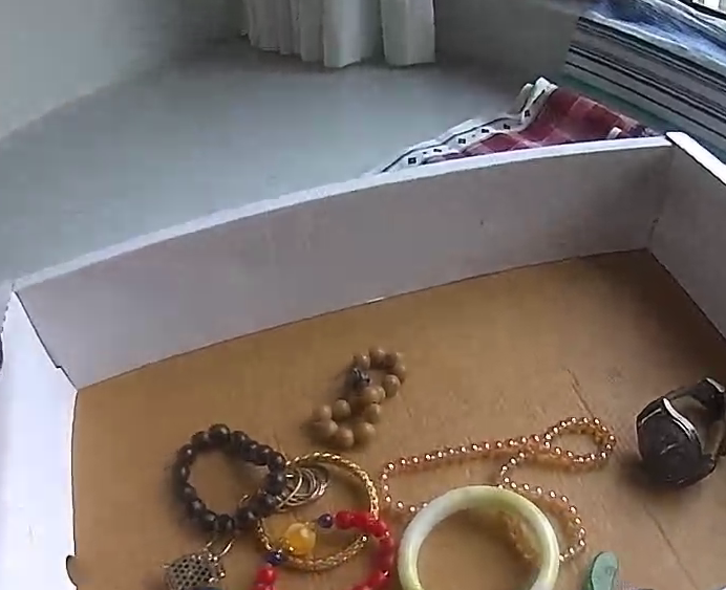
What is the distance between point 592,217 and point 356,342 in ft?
0.62

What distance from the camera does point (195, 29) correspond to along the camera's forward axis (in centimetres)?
95.3

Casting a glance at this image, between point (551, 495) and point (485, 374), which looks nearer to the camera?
point (551, 495)

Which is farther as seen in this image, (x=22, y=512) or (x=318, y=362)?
(x=318, y=362)

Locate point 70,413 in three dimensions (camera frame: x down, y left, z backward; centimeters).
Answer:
(6.9, 19.1, -38.5)

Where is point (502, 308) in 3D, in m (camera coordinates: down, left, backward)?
(0.008, -0.092, -0.424)

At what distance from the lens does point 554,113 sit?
0.60m

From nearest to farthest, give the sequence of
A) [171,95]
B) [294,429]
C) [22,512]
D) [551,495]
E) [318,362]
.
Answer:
1. [22,512]
2. [551,495]
3. [294,429]
4. [318,362]
5. [171,95]

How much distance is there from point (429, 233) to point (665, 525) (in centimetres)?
22.9

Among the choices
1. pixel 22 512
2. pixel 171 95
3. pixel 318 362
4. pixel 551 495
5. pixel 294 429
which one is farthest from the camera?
pixel 171 95

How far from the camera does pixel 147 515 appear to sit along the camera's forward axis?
0.33 m

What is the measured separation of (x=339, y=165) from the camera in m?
0.62

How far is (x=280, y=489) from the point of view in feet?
1.05

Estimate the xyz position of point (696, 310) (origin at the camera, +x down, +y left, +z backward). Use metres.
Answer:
(0.004, -0.230, -0.409)

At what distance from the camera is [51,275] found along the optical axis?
1.166ft

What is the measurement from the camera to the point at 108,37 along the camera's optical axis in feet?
2.88

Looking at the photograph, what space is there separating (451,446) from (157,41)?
2.786ft

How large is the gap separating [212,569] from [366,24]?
715 mm

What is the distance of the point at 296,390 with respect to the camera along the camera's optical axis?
0.39 metres

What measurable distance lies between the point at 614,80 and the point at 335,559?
565mm

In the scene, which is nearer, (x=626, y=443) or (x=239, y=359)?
(x=626, y=443)

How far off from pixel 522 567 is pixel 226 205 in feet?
1.38

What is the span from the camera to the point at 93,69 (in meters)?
0.89
